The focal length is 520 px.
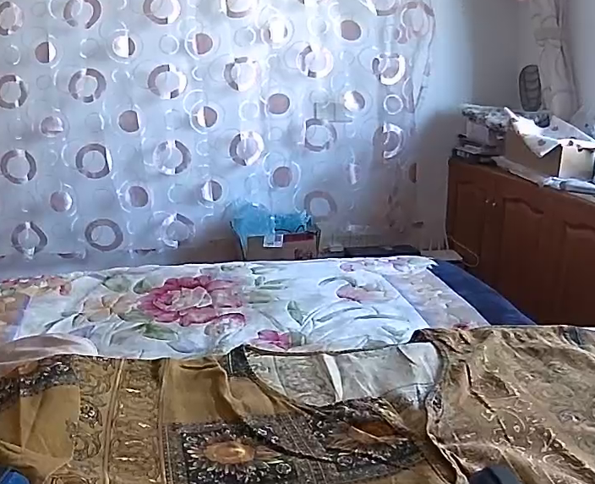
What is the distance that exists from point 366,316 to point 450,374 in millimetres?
771

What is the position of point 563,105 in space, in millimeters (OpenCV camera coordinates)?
(1142, -620, 1986)

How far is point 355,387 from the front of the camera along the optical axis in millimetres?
411

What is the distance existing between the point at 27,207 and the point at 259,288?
1.195 meters

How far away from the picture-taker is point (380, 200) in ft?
7.481

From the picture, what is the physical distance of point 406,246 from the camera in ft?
7.630

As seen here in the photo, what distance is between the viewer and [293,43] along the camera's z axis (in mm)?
2031

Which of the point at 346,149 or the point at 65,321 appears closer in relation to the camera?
the point at 65,321

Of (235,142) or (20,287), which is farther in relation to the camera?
(235,142)

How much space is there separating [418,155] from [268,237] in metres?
0.810

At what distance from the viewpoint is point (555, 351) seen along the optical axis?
18.01 inches

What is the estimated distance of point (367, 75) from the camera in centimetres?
212.3

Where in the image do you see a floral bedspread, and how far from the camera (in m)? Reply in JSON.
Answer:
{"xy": [219, 309], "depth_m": 1.218}

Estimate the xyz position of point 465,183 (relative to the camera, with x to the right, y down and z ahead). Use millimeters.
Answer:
(742, -275, 2224)

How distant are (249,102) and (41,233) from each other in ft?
3.300

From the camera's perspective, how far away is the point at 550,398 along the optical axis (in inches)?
15.11

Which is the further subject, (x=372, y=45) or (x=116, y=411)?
(x=372, y=45)

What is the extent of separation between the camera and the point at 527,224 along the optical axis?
1810mm
